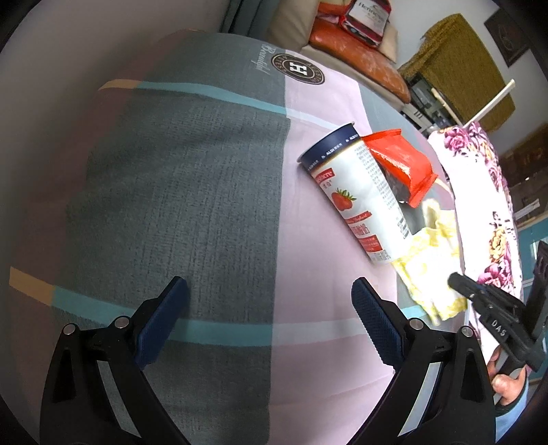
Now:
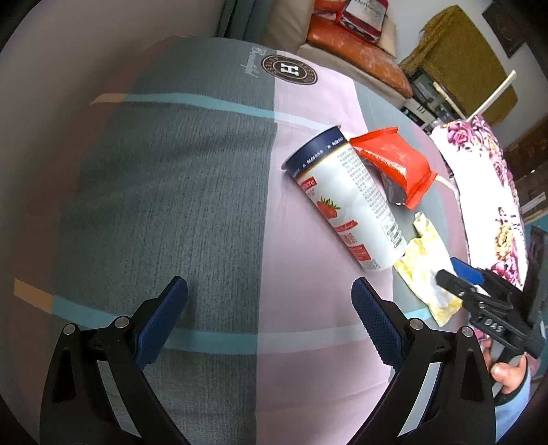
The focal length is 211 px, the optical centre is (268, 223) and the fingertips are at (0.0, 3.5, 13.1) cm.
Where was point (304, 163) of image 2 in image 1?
[323, 155]
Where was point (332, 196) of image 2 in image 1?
[348, 187]
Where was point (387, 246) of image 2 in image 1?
[398, 237]
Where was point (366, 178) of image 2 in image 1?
[379, 172]
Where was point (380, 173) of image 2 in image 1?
[385, 171]
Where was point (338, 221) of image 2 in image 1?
[352, 212]
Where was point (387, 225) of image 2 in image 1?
[397, 217]
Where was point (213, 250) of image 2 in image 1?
[229, 239]
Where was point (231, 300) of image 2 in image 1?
[246, 290]
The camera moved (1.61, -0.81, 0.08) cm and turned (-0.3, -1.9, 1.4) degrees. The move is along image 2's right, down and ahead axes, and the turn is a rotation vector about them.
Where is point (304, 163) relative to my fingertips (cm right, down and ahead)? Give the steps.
In image 1: (323, 155)
Lens distortion: small
Without the rotation = (323, 155) rotated by (0.3, 1.9, -1.4) degrees = (329, 152)
Disparity in x = 329 − 304 = 25 px
Pixels from centre = 329 − 268 = 61 px
Depth = (focal length × move right − pixels from centre × move ahead) ÷ disparity = (211 × 1.61 − 61 × 0.08) ÷ 25 = (339.71 − 4.88) ÷ 25 = 334.83 ÷ 25 = 13.4 cm
Right of the camera = (x − centre x) × depth ÷ focal length = (304 − 268) × 13.4 ÷ 211 = 2.3 cm
Down from the camera = (y − centre y) × depth ÷ focal length = (163 − 223) × 13.4 ÷ 211 = -3.8 cm
Offset = (right, down, depth) − fingertips = (2.3, -3.8, 13.4) − (0.0, 3.5, 13.1) = (2.3, -7.3, 0.3) cm
Between the fingers? no
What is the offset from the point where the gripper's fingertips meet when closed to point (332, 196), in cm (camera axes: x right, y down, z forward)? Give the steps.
In image 1: (348, 187)
Lens distortion: too large to triangulate
Estimated depth ≈ 13.7 cm
Right of the camera ≈ 4.3 cm
Down from the camera ≈ -1.8 cm
Offset = (right, down, depth) − fingertips = (4.3, -1.8, 13.7) − (0.0, 3.5, 13.1) = (4.3, -5.3, 0.6) cm
Between the fingers? no
